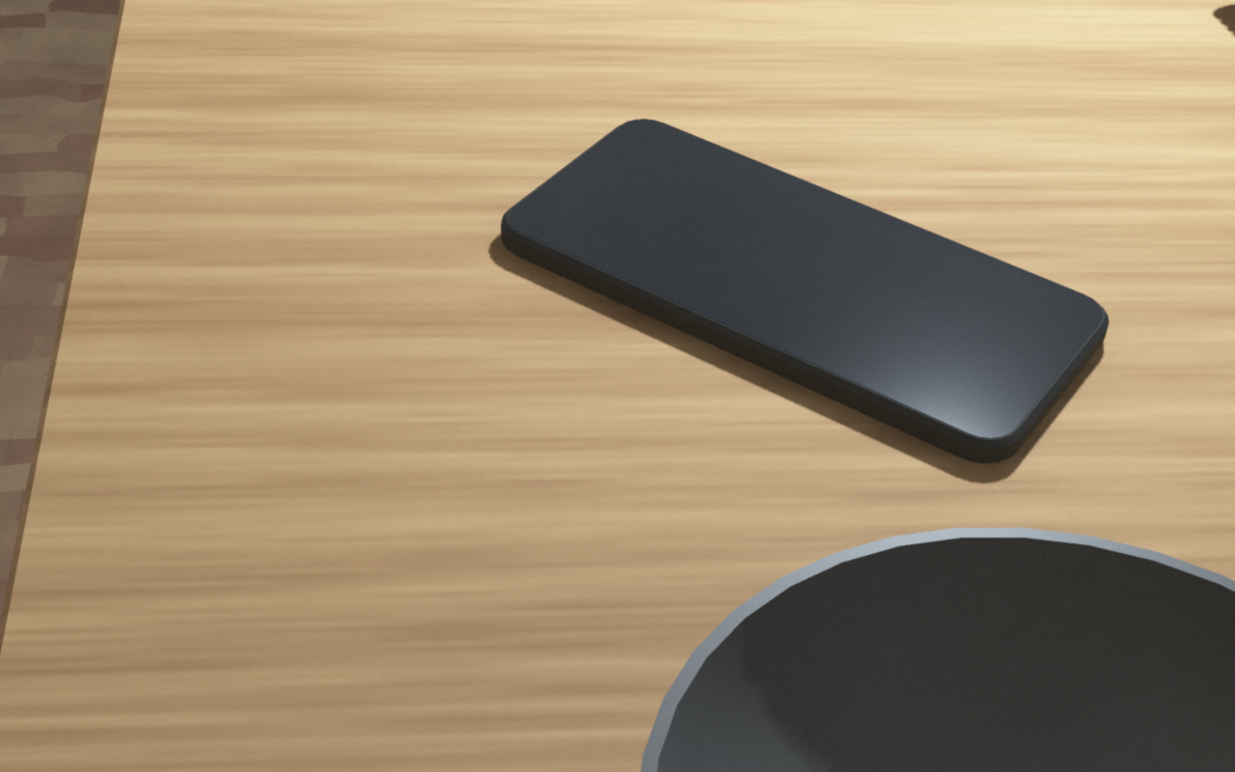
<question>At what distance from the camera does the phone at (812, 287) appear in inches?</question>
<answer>21.2</answer>
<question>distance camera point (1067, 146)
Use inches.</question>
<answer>24.3</answer>
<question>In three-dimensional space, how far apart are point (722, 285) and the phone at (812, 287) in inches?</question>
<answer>1.0</answer>
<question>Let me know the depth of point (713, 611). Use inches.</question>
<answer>17.9</answer>
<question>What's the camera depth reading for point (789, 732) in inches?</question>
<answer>15.8</answer>
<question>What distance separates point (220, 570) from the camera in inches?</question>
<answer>17.9</answer>
